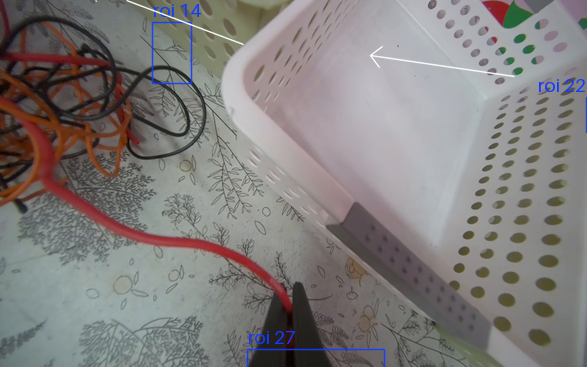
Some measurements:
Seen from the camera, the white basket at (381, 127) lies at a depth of 19.8 cm.
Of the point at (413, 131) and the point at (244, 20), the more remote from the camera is the point at (413, 131).
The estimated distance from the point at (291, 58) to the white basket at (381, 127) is 12.1 cm.
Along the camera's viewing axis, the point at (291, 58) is 11.4 cm out.
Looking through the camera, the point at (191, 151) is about 14.2 cm away.
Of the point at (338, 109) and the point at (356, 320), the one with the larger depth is the point at (338, 109).
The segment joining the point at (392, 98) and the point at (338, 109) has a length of 6.9 cm.
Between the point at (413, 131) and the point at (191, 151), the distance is 20.8 cm.
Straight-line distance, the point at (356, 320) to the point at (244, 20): 19.3 cm.
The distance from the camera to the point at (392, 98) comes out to 21.1 cm.
